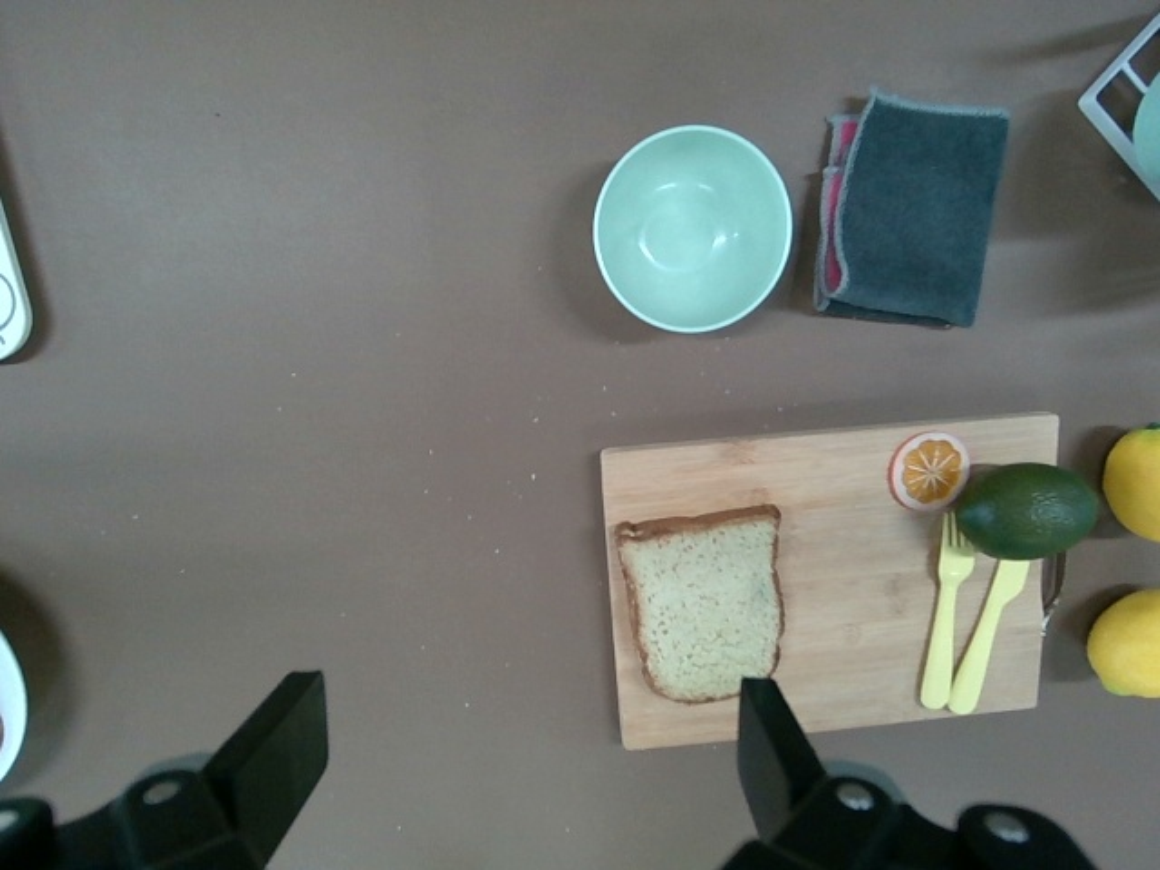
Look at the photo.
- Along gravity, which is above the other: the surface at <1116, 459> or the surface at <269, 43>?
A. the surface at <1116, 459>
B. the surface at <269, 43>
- A
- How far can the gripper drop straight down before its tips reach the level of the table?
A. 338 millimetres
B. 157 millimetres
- A
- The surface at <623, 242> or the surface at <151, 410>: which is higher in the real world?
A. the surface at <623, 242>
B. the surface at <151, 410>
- A
